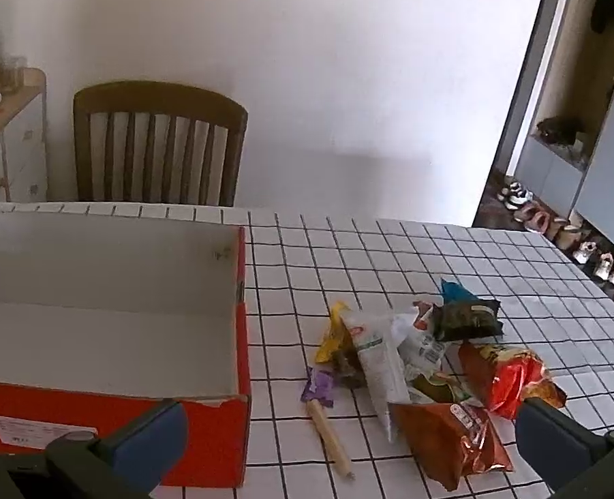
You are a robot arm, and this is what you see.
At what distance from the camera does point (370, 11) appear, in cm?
114.4 cm
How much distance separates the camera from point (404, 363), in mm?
469 mm
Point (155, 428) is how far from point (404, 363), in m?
0.385 m
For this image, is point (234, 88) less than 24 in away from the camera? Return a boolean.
false
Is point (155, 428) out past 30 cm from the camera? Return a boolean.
false
